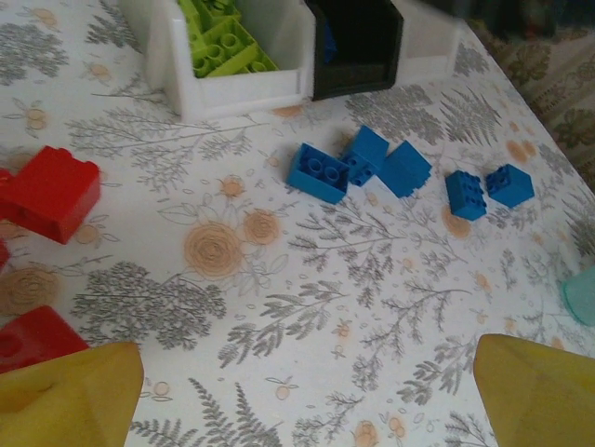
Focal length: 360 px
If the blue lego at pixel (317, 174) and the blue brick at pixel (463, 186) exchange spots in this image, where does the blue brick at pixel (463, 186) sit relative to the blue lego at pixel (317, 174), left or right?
left
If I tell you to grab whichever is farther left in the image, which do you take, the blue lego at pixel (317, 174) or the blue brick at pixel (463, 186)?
the blue lego
